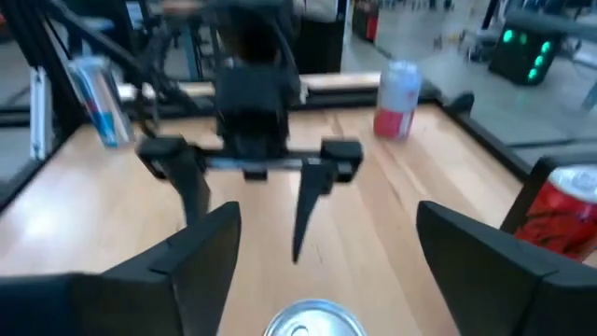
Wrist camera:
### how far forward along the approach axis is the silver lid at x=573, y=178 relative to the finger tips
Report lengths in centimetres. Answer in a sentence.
Counting only the direction the gripper points, the silver lid at x=573, y=178 is ahead of the jaw tips by 13.2 cm.

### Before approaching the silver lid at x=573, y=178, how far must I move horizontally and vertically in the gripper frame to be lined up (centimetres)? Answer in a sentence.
To center the silver lid at x=573, y=178 on the tool axis, the gripper moves 21.8 cm to the right and 4.0 cm down.

